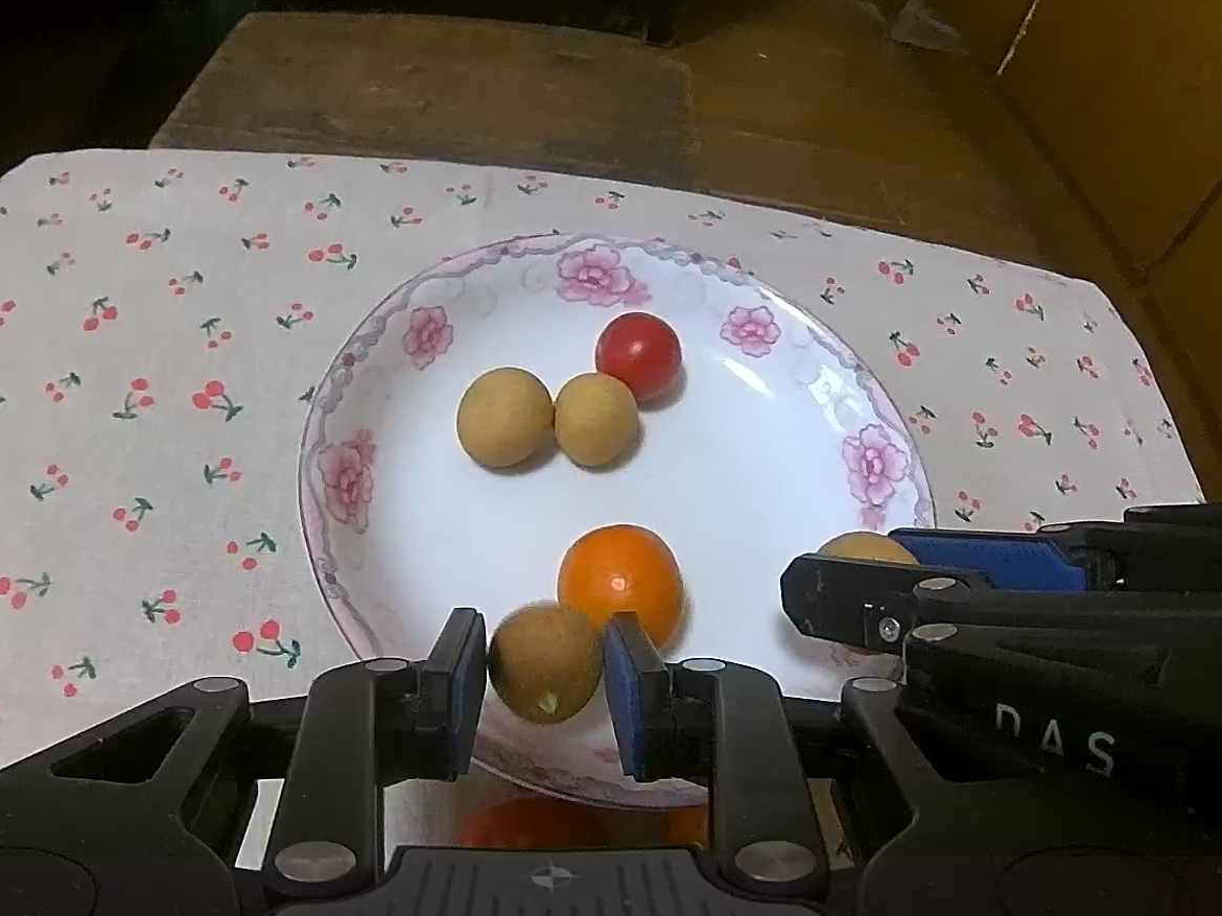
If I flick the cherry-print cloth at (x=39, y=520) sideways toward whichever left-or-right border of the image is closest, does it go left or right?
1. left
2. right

1

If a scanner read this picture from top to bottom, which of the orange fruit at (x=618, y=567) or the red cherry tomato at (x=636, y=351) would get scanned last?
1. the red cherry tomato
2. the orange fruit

2

